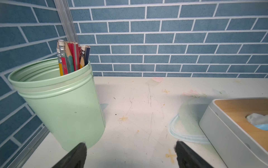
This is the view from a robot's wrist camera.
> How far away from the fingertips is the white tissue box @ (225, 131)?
190 millimetres
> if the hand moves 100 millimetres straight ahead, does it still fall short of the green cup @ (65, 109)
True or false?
false
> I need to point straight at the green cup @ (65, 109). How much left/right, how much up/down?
98 millimetres to the left and 1 millimetre up
